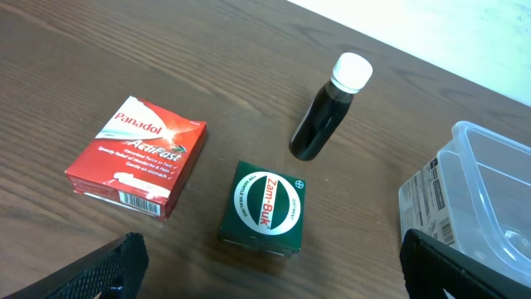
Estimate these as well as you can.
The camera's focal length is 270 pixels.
**Question:** How should the red Panadol ActiFast box near (129, 170) be displaced, using the camera's left/right, up/down and forward/back directions, so that it sits where the small green Zam-Buk box near (264, 212) is?
Options: 10 cm to the right, 3 cm up, 2 cm forward | 10 cm to the right, 3 cm down, 2 cm forward | 10 cm to the left, 3 cm up, 2 cm forward | 10 cm to the left, 3 cm down, 2 cm forward
**Answer:** 10 cm to the right, 3 cm down, 2 cm forward

**Question:** Moving the white cap near (353, 69) horizontally to reach the red Panadol ActiFast box near (129, 170): right or left?
Options: left | right
**Answer:** left

**Question:** Horizontal position check: is the container near (465, 198) right or left of the white cap near (353, 69) in the image?
Options: right | left
**Answer:** right

**Question:** To place the white cap near (353, 69) at the red Panadol ActiFast box near (129, 170), would a person move it down or up in the picture?
Options: down | up
**Answer:** down

**Question:** Which direction in the image, down or up, should the white cap near (353, 69) be moved toward the container near (465, 198)?
Options: down | up
**Answer:** down

